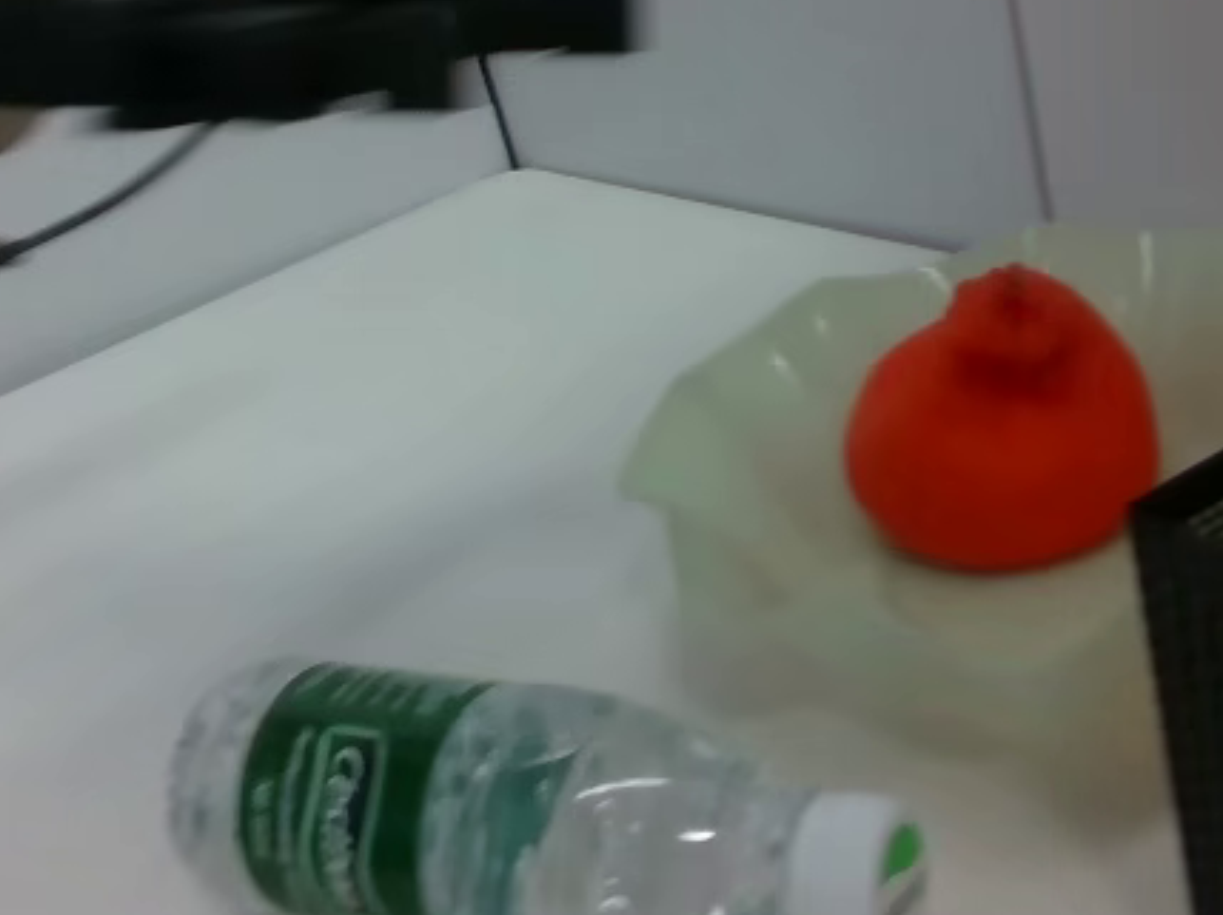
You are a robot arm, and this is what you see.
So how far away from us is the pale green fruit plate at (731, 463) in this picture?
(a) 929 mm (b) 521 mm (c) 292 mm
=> (b) 521 mm
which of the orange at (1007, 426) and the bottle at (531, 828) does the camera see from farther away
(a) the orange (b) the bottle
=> (a) the orange
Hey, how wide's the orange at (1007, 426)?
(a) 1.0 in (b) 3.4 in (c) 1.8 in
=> (b) 3.4 in
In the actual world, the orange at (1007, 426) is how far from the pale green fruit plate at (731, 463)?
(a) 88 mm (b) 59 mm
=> (a) 88 mm
